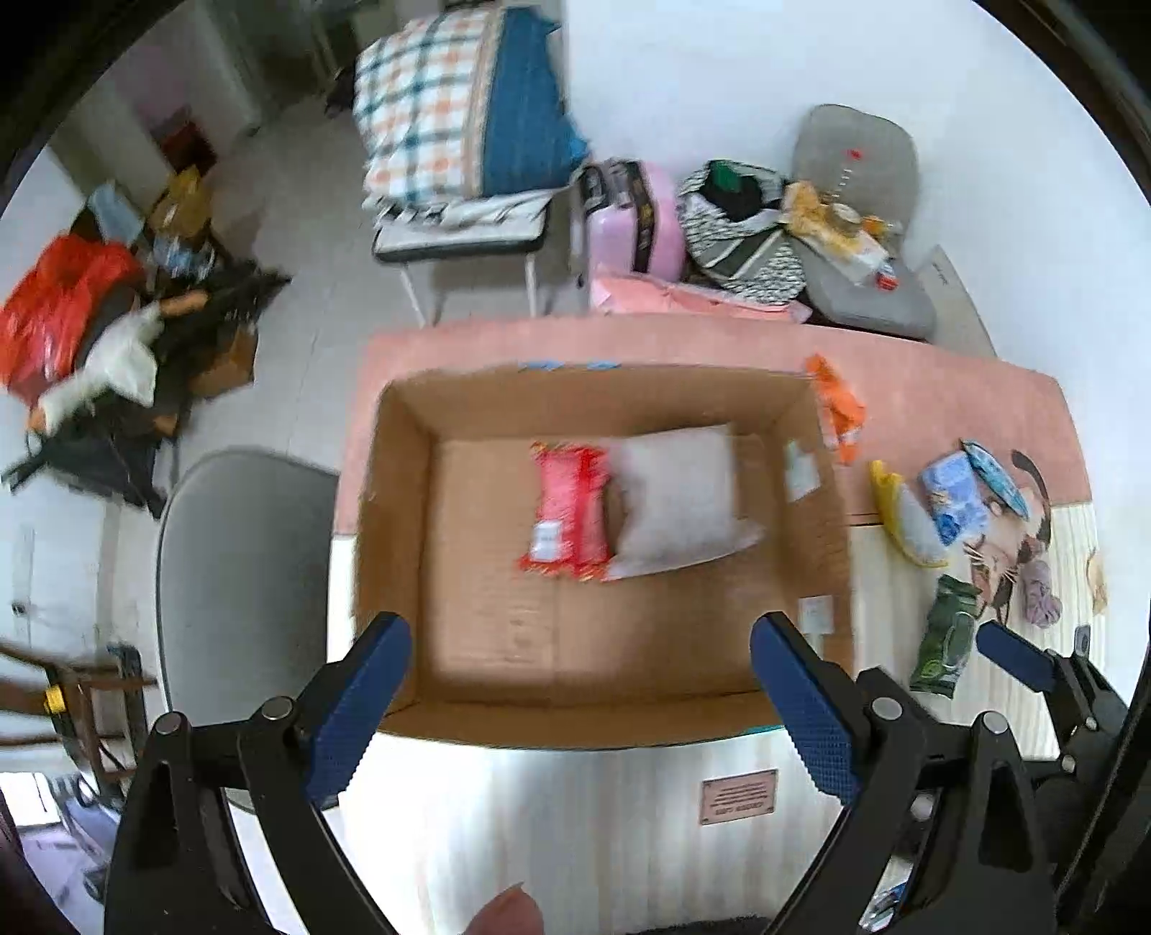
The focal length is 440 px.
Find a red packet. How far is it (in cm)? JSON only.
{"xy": [569, 515], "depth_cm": 35.4}
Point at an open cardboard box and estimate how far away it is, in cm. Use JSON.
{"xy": [403, 547], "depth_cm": 33.9}
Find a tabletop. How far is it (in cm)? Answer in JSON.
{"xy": [547, 813], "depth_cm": 31.6}
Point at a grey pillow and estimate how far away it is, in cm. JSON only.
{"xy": [680, 497], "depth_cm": 33.4}
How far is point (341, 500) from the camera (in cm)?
40.1
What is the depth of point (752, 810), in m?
0.311
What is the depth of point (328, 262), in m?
1.465
